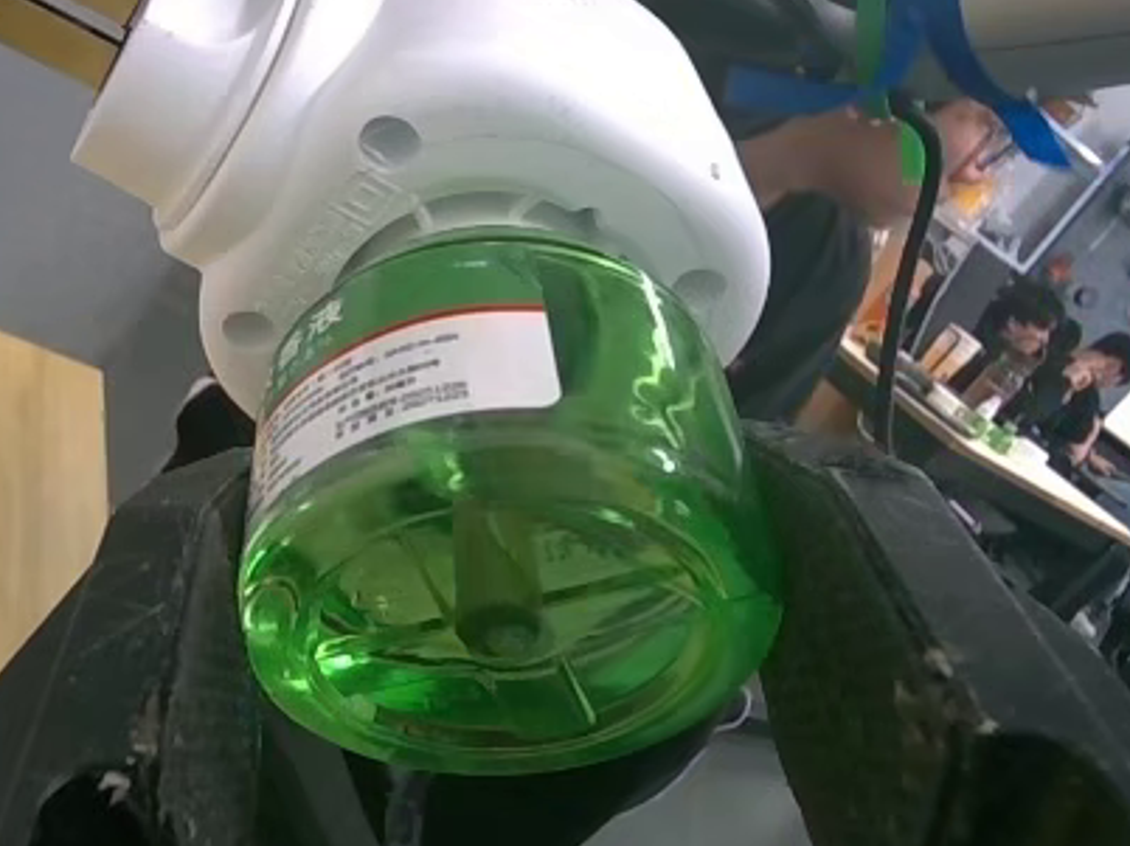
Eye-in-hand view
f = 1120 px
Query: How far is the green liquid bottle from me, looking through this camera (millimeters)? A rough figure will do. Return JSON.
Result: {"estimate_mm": 84}
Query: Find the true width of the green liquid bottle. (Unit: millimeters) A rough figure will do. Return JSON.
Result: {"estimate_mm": 38}
